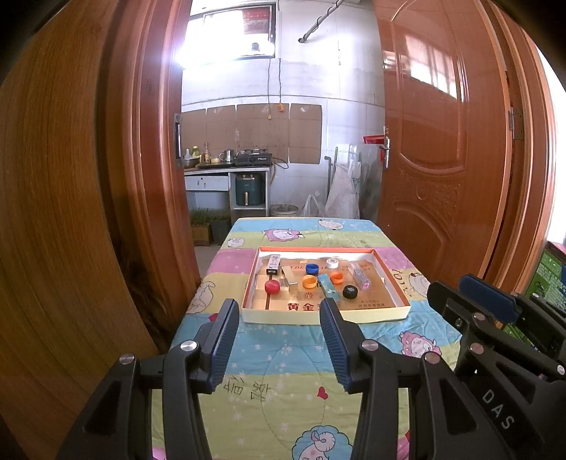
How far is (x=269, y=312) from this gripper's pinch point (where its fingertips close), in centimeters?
21.8

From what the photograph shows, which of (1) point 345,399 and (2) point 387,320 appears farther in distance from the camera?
(2) point 387,320

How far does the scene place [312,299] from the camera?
0.406 metres

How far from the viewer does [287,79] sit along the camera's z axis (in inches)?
70.03

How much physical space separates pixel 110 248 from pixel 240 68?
2.463 metres

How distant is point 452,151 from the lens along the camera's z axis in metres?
0.544

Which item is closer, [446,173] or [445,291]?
[445,291]

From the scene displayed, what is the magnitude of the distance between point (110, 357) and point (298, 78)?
252.1 cm

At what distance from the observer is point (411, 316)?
34.8 centimetres

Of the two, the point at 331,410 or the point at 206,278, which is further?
the point at 206,278

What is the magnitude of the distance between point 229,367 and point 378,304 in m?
0.297

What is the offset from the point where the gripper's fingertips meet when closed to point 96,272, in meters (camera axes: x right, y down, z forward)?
(-0.200, -0.008, 0.039)

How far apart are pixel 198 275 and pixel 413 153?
3.304 ft

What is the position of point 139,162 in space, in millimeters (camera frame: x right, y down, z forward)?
(-194, -116, 235)

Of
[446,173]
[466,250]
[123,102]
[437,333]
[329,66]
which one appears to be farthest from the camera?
[329,66]

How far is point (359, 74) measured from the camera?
67.14 inches

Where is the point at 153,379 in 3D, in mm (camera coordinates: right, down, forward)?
(-49, 50, 61)

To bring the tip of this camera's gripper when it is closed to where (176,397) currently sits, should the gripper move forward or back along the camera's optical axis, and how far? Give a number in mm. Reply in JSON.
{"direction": "back", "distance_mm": 82}

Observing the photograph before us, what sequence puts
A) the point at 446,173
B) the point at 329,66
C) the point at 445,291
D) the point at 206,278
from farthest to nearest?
1. the point at 329,66
2. the point at 446,173
3. the point at 206,278
4. the point at 445,291

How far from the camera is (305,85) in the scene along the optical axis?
1.807 meters

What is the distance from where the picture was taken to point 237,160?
170.5 centimetres

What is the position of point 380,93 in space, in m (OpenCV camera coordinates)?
(1.108, -1.715, 1.789)

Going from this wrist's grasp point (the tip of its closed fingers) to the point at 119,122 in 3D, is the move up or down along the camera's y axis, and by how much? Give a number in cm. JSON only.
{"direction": "up", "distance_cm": 20.2}

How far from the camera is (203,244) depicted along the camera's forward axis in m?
2.053

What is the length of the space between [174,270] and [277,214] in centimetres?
174.5

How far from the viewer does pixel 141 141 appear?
228mm

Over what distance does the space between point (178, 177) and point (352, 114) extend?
7.425ft
